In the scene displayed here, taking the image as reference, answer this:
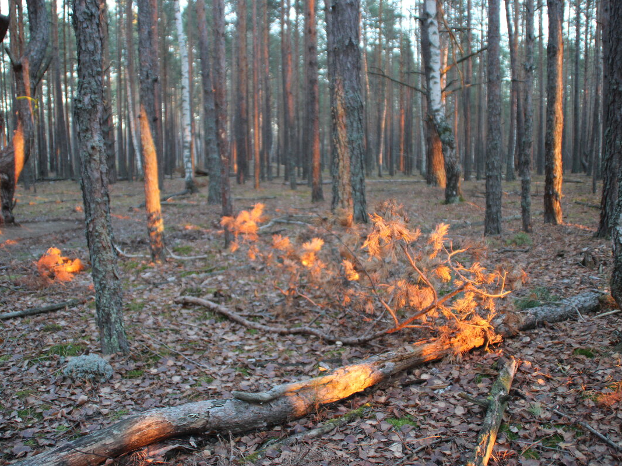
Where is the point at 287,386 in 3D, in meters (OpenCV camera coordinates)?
(-0.21, 1.37, 3.99)

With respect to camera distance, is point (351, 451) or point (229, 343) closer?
point (351, 451)

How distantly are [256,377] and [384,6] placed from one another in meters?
34.9

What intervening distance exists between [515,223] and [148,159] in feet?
28.4

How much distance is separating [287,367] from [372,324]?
4.01 feet

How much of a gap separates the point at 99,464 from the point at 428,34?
14953 millimetres

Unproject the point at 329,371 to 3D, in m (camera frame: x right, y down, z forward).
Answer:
(0.19, 1.42, 4.56)

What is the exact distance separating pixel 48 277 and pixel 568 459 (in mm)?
7859

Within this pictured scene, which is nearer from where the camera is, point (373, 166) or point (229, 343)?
point (229, 343)

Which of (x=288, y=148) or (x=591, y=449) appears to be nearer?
(x=591, y=449)

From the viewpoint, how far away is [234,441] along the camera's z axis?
12.0 ft

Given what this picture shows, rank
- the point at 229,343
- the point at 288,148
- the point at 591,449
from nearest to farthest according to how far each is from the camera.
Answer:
the point at 591,449 → the point at 229,343 → the point at 288,148

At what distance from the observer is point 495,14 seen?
903cm

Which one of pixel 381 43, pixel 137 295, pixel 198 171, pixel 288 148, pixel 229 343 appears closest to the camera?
pixel 229 343

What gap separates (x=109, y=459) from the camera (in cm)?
327

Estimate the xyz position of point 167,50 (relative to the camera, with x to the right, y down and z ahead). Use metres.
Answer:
(-9.61, -12.23, 30.18)

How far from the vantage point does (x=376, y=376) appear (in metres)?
4.23

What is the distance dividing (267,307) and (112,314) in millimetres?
2473

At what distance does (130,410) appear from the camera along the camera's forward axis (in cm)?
416

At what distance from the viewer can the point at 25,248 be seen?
10131 millimetres

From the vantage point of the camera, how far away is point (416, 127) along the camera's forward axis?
45409 mm

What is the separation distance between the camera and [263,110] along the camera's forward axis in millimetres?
34425

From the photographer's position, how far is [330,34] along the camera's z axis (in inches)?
812
